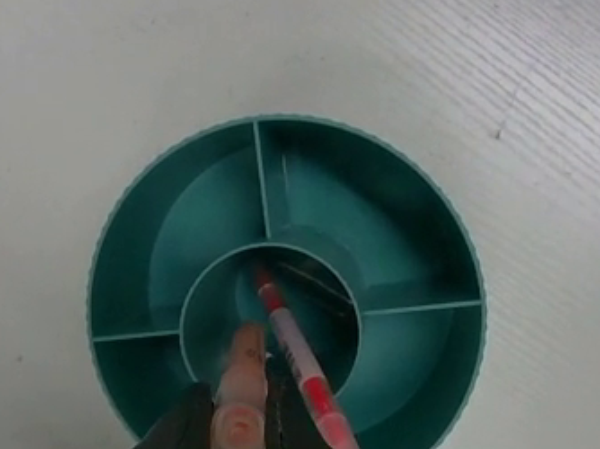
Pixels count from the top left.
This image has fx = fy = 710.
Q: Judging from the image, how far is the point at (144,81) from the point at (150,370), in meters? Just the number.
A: 0.144
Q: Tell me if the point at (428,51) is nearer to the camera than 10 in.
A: No.
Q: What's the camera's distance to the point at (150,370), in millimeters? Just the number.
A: 301
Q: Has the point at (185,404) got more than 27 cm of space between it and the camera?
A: No.
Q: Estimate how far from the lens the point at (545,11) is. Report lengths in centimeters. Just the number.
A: 33.7
